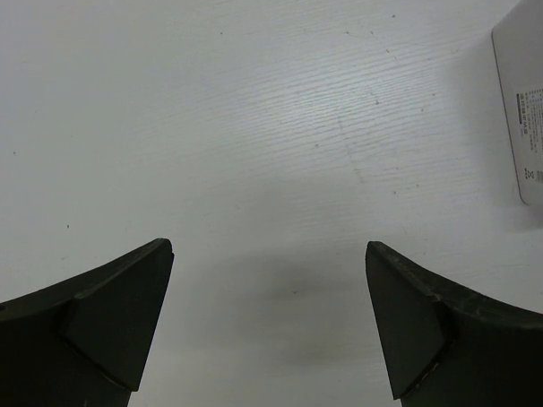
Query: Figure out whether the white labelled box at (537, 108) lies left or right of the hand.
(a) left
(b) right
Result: b
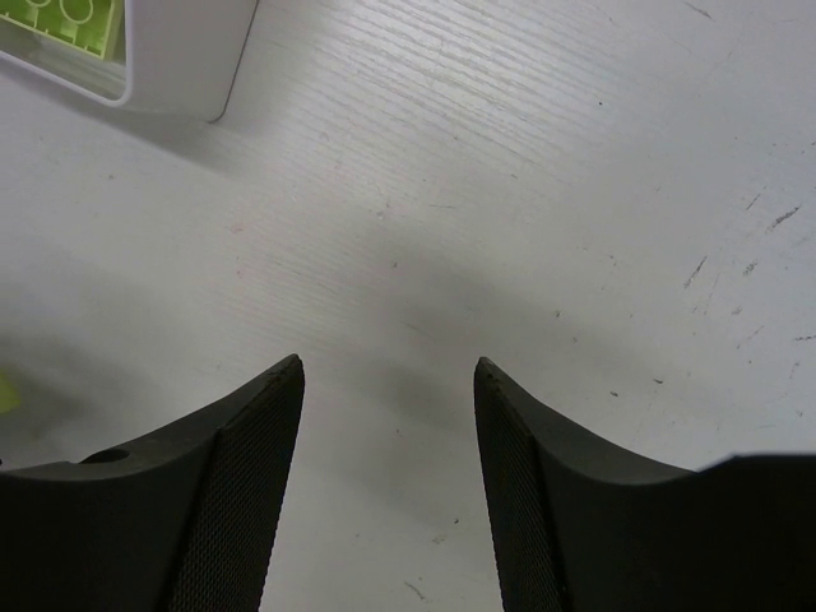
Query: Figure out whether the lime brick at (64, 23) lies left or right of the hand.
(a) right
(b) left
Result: b
